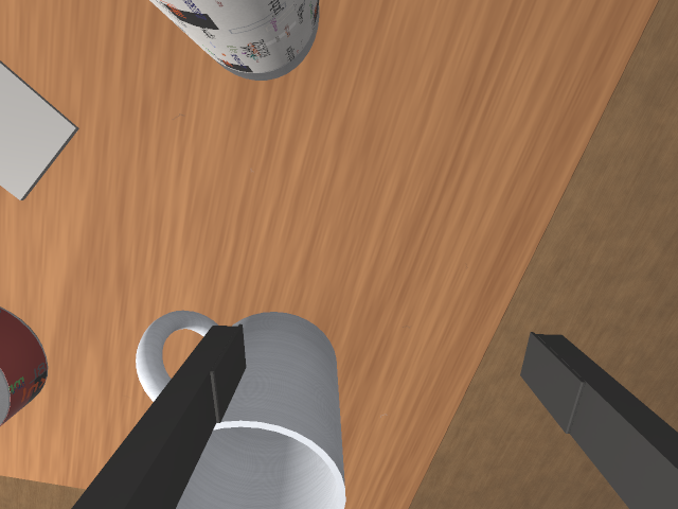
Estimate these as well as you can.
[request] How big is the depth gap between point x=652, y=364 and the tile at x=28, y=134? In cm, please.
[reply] 89.4cm.
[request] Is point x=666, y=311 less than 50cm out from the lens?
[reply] No.
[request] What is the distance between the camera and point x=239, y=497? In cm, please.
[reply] 17.1cm.
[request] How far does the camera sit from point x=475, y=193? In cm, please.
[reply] 19.1cm.
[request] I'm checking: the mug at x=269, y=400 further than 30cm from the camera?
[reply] No.
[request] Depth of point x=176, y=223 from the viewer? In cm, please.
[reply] 18.7cm.
